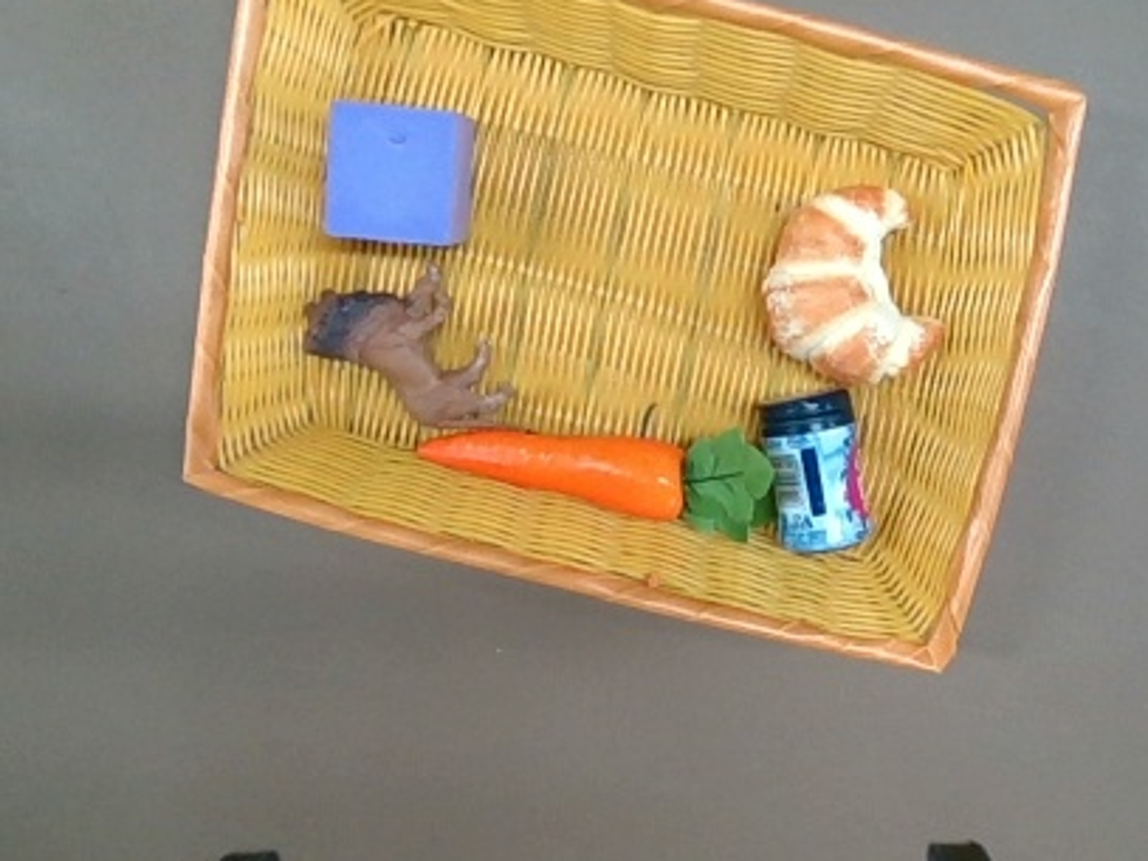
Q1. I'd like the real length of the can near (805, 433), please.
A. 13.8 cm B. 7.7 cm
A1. B.

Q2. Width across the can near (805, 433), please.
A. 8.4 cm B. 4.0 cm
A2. B.

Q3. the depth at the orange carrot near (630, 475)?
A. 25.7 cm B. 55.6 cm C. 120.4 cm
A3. B.

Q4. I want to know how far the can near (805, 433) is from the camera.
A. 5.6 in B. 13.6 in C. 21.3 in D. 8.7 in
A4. C.

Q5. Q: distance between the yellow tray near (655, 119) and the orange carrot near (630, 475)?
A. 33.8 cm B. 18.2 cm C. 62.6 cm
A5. B.

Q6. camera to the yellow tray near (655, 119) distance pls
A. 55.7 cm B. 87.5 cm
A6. A.

